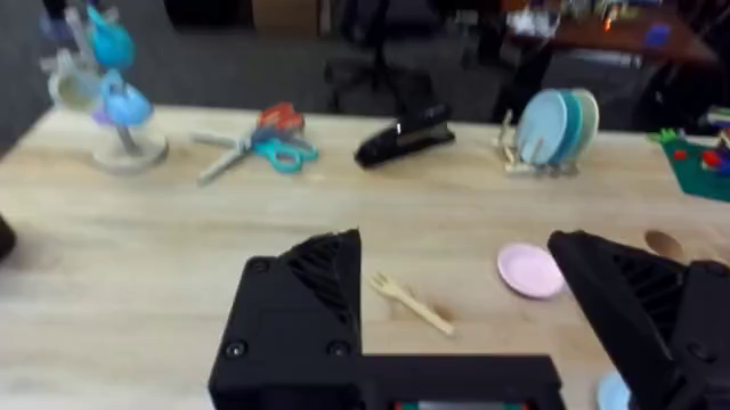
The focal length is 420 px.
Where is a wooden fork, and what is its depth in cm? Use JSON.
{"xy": [412, 302], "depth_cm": 47.4}
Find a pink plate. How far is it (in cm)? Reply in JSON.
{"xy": [530, 271], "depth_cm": 51.7}
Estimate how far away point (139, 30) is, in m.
2.910
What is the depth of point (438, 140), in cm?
69.8
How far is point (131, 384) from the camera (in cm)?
39.1
